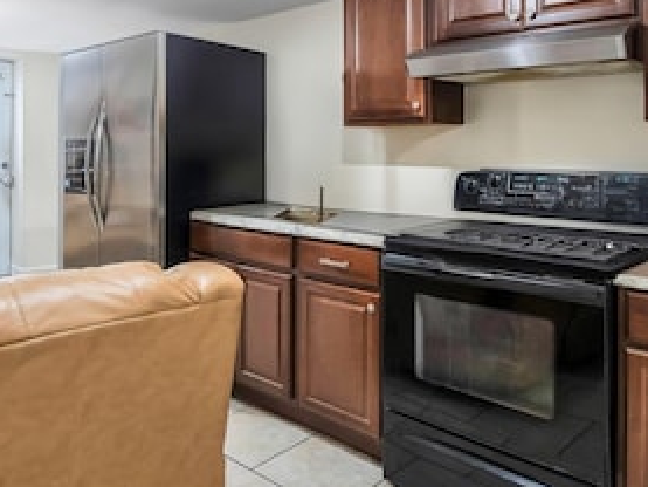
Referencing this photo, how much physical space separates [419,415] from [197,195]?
1660 mm

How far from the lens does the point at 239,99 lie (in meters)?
3.48

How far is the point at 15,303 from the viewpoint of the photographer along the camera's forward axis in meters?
1.09

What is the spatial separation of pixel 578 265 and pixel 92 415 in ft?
4.70

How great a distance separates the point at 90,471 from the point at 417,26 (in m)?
2.11

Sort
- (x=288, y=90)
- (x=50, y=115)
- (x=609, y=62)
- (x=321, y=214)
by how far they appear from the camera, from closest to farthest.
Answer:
(x=609, y=62), (x=321, y=214), (x=288, y=90), (x=50, y=115)

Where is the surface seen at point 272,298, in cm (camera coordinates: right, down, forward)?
(-26, 24, 286)

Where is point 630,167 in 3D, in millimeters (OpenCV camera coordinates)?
(1188, -319, 2408)

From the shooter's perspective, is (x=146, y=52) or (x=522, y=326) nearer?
(x=522, y=326)

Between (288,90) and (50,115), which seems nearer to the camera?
(288,90)

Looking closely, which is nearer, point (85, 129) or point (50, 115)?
point (85, 129)

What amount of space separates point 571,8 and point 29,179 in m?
4.98

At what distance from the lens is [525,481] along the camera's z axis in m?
2.13

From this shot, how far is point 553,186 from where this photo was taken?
8.36 feet

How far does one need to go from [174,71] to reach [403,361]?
6.11 ft

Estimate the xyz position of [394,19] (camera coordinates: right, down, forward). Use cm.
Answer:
(32, -103, 262)

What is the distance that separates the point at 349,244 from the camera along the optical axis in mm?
2539

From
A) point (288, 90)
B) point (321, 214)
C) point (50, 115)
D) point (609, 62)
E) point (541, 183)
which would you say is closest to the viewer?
point (609, 62)

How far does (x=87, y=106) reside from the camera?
3.43 m

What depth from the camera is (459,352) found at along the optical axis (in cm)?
224

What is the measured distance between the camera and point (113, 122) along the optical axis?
3276 millimetres

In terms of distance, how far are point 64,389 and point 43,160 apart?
5.01m

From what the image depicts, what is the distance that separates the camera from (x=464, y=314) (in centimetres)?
220
